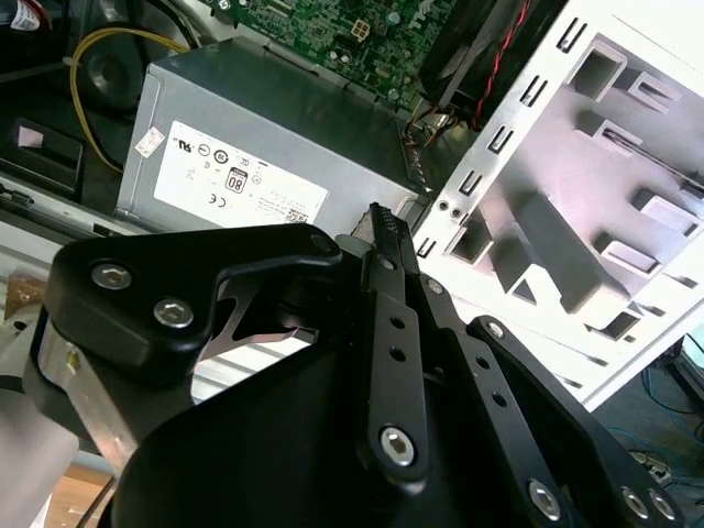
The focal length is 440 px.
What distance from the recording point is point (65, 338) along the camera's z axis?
0.076 meters

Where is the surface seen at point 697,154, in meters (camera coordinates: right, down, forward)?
(0.277, -0.085, 0.344)

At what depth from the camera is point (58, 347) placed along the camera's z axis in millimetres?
78

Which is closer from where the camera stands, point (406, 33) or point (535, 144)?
point (406, 33)

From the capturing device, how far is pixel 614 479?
0.080 m

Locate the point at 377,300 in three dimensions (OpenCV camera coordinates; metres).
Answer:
(0.006, 0.009, 0.100)

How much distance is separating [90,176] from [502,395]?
0.846 ft

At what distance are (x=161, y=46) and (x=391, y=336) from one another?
0.321 meters

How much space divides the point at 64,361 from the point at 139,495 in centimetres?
3.8

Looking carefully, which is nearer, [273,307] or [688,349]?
[273,307]

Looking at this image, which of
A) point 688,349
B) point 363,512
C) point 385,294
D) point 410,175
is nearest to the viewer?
point 363,512

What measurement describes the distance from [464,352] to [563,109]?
0.304 meters

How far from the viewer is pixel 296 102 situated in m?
0.238

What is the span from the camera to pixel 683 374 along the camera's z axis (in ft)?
3.588

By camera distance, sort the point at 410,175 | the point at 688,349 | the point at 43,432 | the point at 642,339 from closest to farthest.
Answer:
1. the point at 410,175
2. the point at 43,432
3. the point at 642,339
4. the point at 688,349

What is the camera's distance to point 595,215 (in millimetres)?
375

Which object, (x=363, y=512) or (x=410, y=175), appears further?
(x=410, y=175)

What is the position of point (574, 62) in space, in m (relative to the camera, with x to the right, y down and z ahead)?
(0.084, -0.075, 0.162)

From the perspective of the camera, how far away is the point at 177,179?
211mm

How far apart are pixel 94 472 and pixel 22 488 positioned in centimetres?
36.5

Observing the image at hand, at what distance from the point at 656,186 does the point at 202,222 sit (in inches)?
14.18

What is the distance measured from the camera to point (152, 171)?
20.9 cm

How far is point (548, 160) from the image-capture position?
13.87 inches
